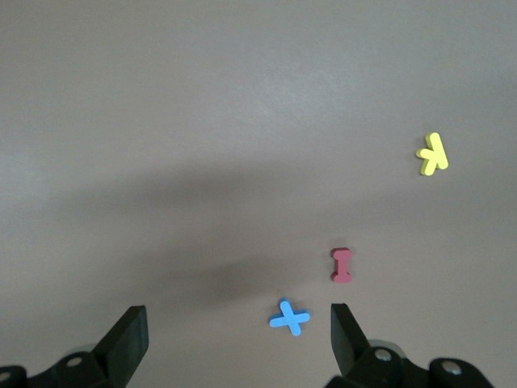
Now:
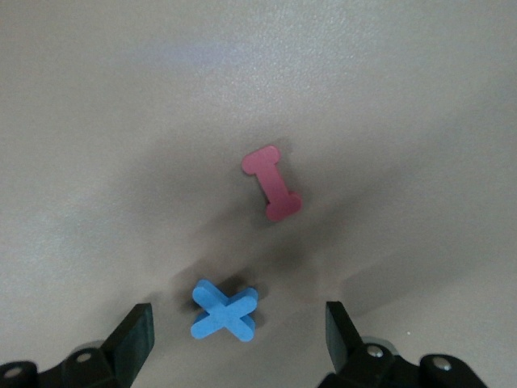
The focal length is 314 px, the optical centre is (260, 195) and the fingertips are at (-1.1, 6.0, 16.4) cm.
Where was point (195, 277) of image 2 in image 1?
[282, 295]
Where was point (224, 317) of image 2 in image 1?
[290, 320]
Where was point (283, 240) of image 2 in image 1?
[333, 292]
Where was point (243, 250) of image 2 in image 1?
[312, 290]
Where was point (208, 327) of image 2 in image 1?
[280, 322]
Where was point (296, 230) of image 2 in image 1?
[344, 290]
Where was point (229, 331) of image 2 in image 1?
[289, 328]
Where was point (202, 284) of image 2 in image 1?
[286, 300]
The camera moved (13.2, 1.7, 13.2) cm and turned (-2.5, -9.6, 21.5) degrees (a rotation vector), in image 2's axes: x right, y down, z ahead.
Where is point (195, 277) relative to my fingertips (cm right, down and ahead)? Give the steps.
In image 1: (282, 295)
Lens distortion: small
Corrected for the turn = (282, 295) rotated by (2.5, 9.6, -21.5) degrees = (368, 258)
Parallax in x = 368 - 195 = 173 px
Pixels from centre = 368 - 260 = 108 px
Depth = (focal length * move right - pixels from centre * move ahead) / parallax = (314 * 13.2 - 108 * 13.2) / 173 = (4144.8 - 1425.6) / 173 = 2719.2 / 173 = 15.7 cm
Right of the camera = (x - centre x) * depth / focal length = (195 - 260) * 15.7 / 314 = -3.2 cm
Down from the camera = (y - centre y) * depth / focal length = (277 - 195) * 15.7 / 314 = 4.1 cm
From the fingertips = (right, down, depth) - fingertips = (-3.2, 4.1, 15.7) - (-1.1, 6.0, 16.4) = (-2.1, -1.9, -0.7) cm
If I closed now, would that point be between the fingertips? no
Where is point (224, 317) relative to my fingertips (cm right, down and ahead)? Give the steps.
In image 1: (290, 320)
Lens distortion: small
Corrected for the turn = (290, 320) rotated by (2.5, 9.6, -21.5) degrees = (385, 280)
Parallax in x = 385 - 224 = 161 px
Pixels from centre = 385 - 260 = 125 px
Depth = (focal length * move right - pixels from centre * move ahead) / parallax = (314 * 13.2 - 125 * 13.2) / 161 = (4144.8 - 1650) / 161 = 2494.8 / 161 = 15.5 cm
Right of the camera = (x - centre x) * depth / focal length = (224 - 260) * 15.5 / 314 = -1.8 cm
Down from the camera = (y - centre y) * depth / focal length = (317 - 195) * 15.5 / 314 = 6.0 cm
From the fingertips = (right, down, depth) - fingertips = (-1.8, 6.0, 15.5) - (-1.1, 6.0, 16.4) = (-0.7, 0.0, -0.9) cm
If I closed now, would that point be between the fingertips? yes
